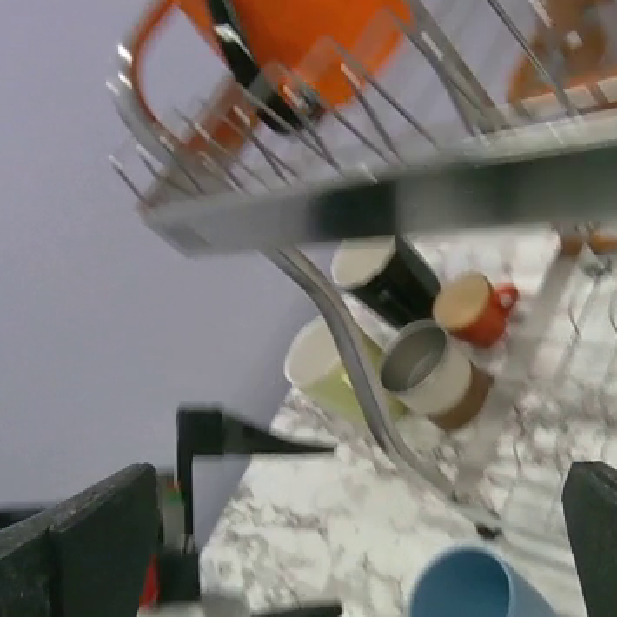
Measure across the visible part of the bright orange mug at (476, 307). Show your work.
Physical size ≈ 7.2 cm
Edge pixels: (440, 293), (507, 320)
Size in pixels = √((507 − 440)² + (320 − 293)²) = 72 px
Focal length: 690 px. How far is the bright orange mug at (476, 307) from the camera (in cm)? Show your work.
Distance from the camera = focal length × physical size ÷ size in pixels = 690 × 7.2 ÷ 72 = 69.0 cm
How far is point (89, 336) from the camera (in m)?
0.721
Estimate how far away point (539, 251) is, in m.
0.701
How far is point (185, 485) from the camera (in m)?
0.262
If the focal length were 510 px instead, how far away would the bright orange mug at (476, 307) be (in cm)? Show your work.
Distance from the camera = focal length × physical size ÷ size in pixels = 510 × 7.2 ÷ 72 = 51.0 cm
